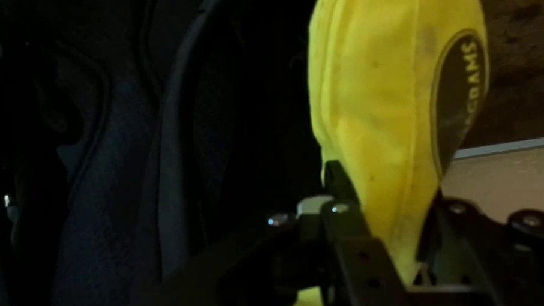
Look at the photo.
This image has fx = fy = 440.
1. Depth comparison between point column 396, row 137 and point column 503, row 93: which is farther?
Point column 503, row 93 is deeper.
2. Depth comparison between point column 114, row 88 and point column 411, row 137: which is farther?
Point column 114, row 88 is deeper.
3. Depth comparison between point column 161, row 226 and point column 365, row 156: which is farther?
Point column 161, row 226 is deeper.
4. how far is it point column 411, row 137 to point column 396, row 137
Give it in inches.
Just about 0.2 inches.
